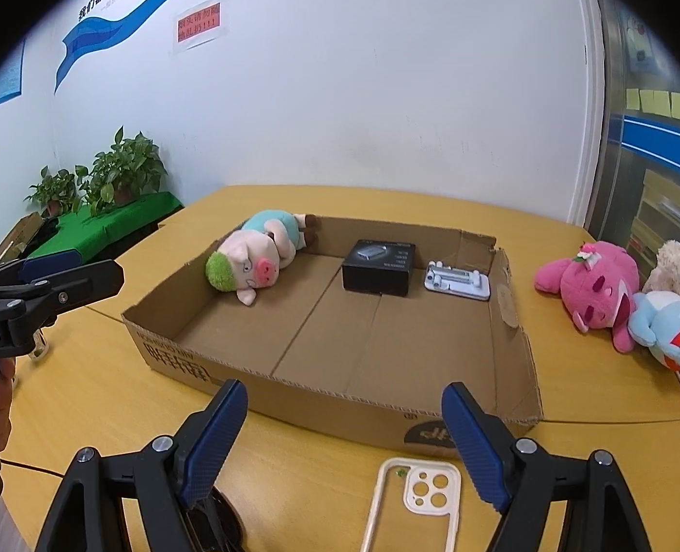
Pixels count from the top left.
point [380, 165] camera distance - 92.2 cm.
point [337, 146] or point [111, 395] farther away - Point [337, 146].
which nearer point [352, 235] or point [364, 274] - Point [364, 274].
